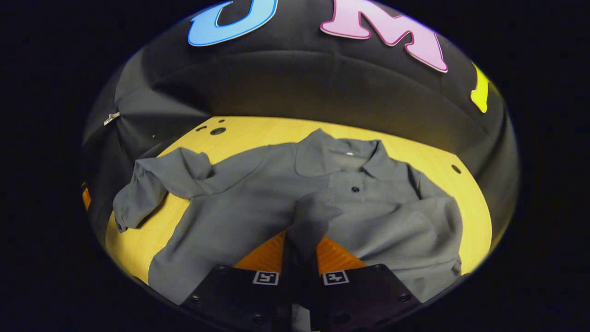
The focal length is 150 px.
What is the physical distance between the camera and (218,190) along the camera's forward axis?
21.4cm

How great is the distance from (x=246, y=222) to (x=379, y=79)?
0.453 metres

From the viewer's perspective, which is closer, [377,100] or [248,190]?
[248,190]

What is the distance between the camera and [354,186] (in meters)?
0.243

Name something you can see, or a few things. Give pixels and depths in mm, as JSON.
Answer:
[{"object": "yellow wooden table", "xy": [258, 131], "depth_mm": 398}, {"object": "grey button-up shirt", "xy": [258, 203], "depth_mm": 203}]

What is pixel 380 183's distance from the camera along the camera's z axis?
24.8cm

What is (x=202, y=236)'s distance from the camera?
0.146 metres

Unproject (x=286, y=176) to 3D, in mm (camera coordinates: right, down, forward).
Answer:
(-17, 13, 258)

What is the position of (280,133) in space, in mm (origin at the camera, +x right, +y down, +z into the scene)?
(-42, -111, 388)

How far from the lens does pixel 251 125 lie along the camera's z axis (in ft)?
1.402

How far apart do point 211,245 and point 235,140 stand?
303mm

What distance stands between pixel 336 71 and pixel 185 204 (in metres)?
0.463

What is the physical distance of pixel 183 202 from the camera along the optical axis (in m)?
0.199

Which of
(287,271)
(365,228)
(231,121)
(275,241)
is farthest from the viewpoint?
(231,121)

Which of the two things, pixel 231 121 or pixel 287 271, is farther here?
pixel 231 121

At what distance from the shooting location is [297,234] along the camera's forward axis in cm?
12.4

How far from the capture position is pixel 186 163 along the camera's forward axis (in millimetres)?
212

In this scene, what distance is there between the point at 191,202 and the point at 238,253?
0.370ft
